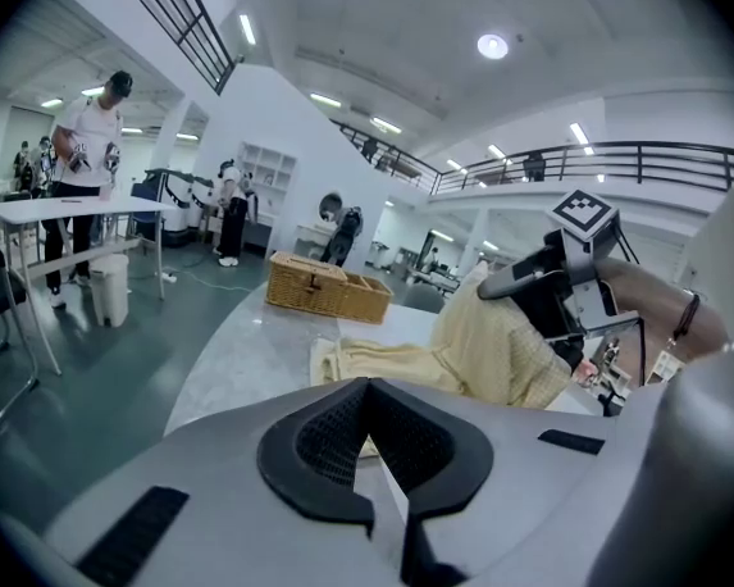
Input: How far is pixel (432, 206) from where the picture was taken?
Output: 519 centimetres from the camera.
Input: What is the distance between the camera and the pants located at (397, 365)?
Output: The camera is 30 centimetres from the pants located at (397, 365).
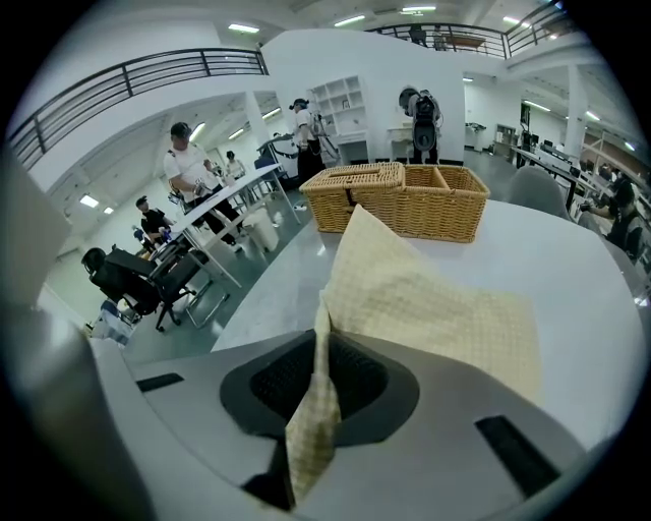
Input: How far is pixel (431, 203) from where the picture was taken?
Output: 19 centimetres from the camera.
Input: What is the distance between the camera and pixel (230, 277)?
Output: The camera is 125 centimetres from pixel (230, 277).
